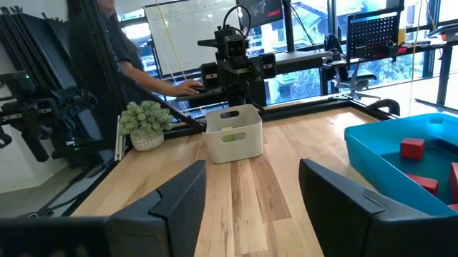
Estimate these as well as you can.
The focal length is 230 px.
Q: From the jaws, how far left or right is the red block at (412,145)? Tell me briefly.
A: Close to 31.0 cm right.
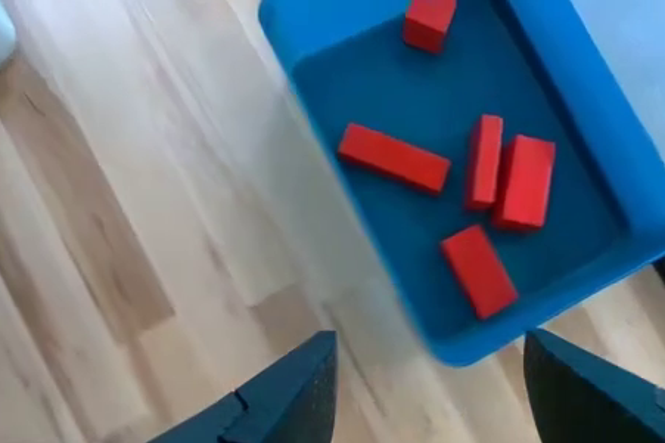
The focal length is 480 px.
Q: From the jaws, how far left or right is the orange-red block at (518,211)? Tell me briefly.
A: Close to 7.7 cm right.
